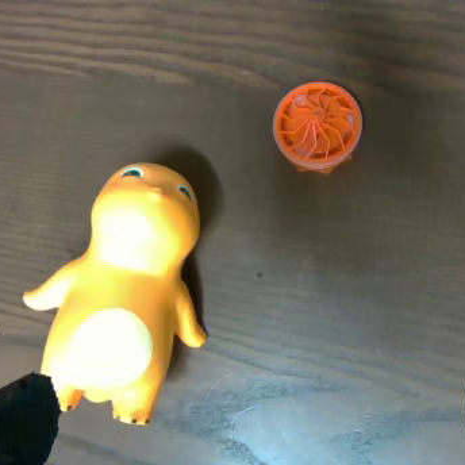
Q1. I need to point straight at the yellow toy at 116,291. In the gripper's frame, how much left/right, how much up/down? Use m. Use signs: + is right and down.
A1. -0.072, 0.049

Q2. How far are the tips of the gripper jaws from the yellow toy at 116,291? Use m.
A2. 0.150

